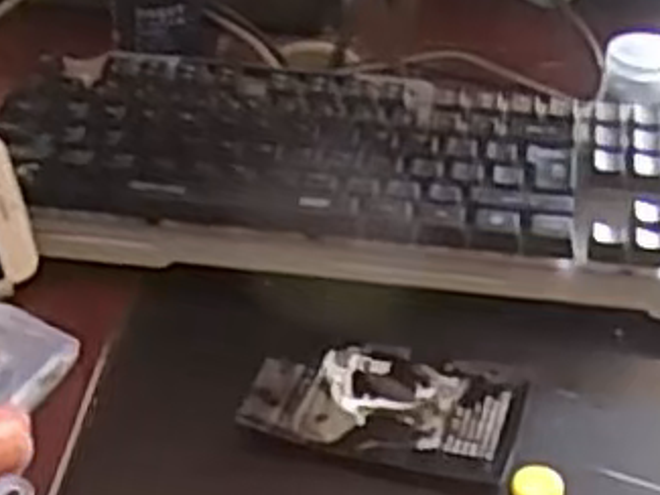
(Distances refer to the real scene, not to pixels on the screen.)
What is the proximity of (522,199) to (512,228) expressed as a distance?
21 millimetres

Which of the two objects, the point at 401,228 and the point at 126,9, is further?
the point at 126,9

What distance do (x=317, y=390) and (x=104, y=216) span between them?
142 mm

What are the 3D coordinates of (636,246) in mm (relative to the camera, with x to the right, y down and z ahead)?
(136, -1, 540)

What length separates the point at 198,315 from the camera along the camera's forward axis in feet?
1.731

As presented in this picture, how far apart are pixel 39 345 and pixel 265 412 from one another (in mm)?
99

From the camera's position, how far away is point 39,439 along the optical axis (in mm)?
477

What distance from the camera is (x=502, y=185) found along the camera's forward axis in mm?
571

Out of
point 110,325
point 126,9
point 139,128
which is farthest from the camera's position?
point 126,9

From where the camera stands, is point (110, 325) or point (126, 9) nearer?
point (110, 325)

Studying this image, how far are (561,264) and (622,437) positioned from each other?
9.3 centimetres

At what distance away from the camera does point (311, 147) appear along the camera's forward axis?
1.952 ft

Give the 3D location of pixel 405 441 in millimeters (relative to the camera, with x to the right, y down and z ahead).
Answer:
(29, 75, 479)

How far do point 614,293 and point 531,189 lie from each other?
0.065 meters

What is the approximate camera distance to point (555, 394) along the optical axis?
496mm

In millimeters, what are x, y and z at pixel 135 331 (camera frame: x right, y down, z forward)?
(-81, 35, 525)

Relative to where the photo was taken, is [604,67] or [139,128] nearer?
[139,128]

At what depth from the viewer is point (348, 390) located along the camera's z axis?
0.496 metres

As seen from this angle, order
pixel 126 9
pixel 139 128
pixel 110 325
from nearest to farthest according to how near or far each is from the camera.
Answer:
pixel 110 325 → pixel 139 128 → pixel 126 9

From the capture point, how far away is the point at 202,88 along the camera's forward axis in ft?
2.082

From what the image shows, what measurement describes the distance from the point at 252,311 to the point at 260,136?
4.19 inches

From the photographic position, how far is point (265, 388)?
49.0 centimetres

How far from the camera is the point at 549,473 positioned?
0.457 m
